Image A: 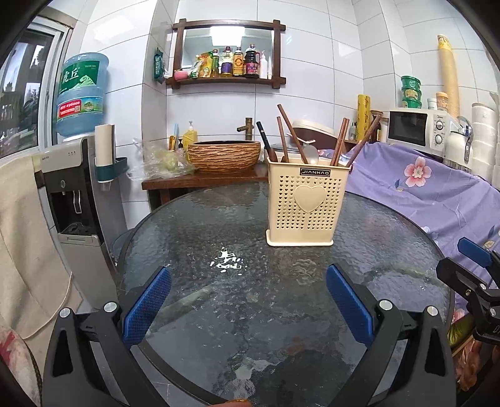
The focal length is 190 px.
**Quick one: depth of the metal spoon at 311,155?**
31.8 centimetres

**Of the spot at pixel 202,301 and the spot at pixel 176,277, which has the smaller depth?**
The spot at pixel 202,301

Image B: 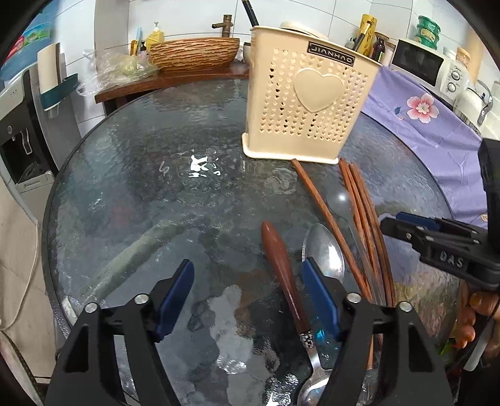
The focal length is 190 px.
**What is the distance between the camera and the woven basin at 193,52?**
48.0 centimetres

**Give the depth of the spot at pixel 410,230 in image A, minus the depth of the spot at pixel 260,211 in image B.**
21.4 centimetres

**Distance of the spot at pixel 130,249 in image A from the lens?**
31.9 centimetres

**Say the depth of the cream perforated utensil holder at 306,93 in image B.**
16.1 centimetres

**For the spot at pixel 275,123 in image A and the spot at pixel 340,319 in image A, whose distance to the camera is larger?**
The spot at pixel 275,123 in image A

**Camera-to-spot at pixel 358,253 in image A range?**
32.1 centimetres

